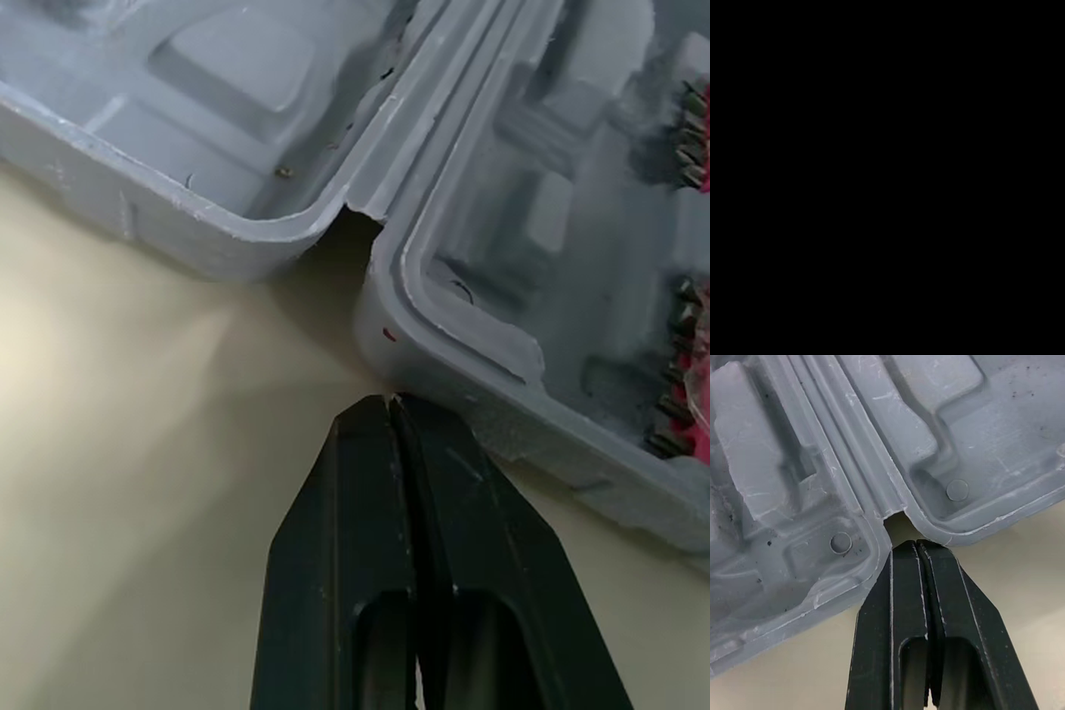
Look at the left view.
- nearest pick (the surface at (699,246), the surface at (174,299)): The surface at (174,299)
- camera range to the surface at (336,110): 0.118 m
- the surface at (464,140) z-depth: 0.099 m
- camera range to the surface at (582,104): 0.144 m
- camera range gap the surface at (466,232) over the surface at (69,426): 0.031 m
